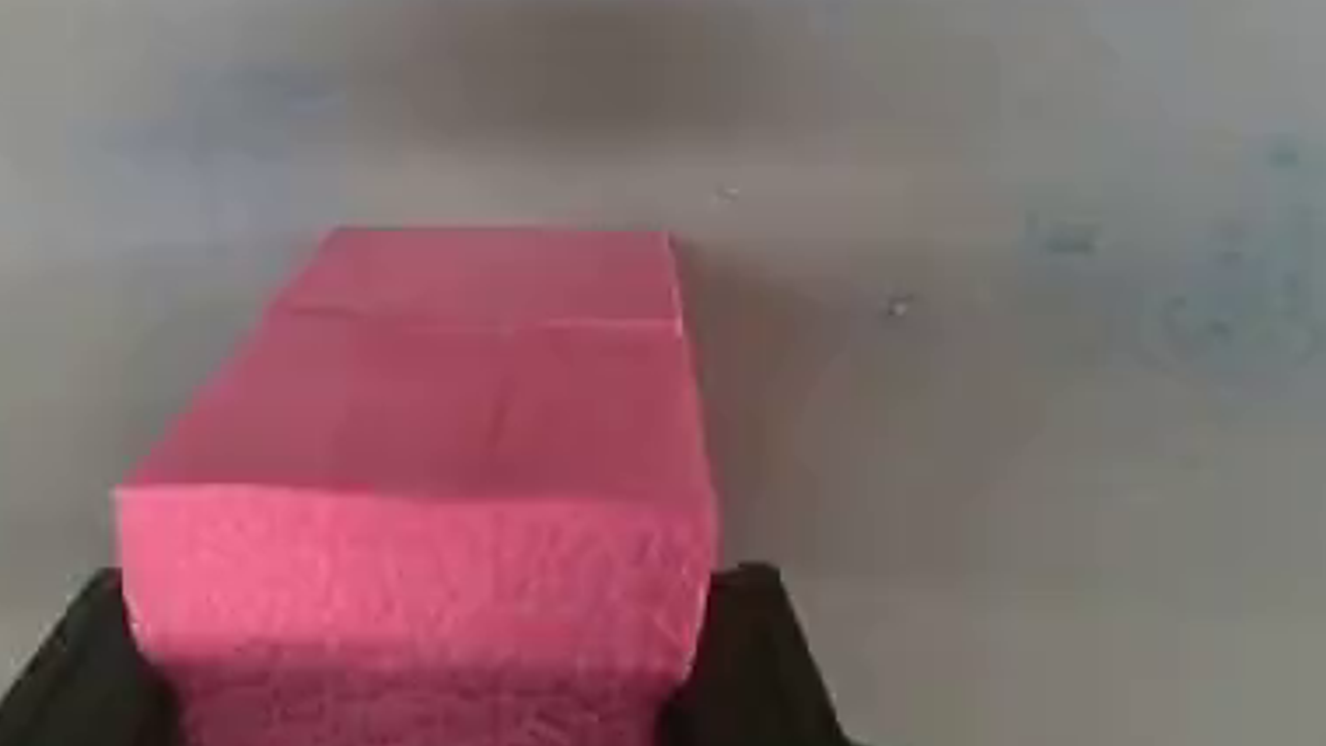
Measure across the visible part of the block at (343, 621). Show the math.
True span: about 5.1 cm
Edge pixels: (134, 621), (697, 621)
Span in the image = 697 - 134 = 563 px
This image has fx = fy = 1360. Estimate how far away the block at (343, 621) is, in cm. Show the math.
Depth = focal length * true span / span in the image = 1360 * 5.1 / 563 = 12.3 cm
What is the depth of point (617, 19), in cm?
24.2
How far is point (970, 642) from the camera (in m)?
0.261
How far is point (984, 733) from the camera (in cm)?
26.5
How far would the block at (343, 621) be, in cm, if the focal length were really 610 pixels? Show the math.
Depth = focal length * true span / span in the image = 610 * 5.1 / 563 = 5.5 cm
